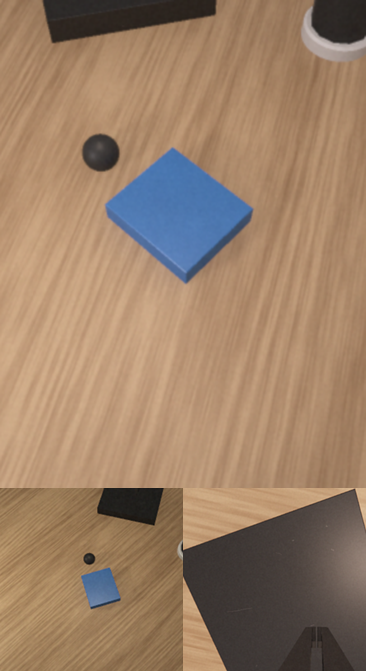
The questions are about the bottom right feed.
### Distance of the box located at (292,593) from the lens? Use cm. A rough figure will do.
18 cm

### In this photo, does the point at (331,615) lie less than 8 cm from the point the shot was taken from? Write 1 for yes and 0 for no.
0

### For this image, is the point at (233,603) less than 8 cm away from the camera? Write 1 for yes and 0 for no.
0

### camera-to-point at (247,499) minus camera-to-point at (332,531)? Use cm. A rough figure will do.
5 cm

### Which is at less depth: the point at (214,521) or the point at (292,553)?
the point at (292,553)

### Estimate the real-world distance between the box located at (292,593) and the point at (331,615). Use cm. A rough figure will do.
4 cm

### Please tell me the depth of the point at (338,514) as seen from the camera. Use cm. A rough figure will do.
16 cm

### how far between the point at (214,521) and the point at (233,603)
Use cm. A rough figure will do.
9 cm

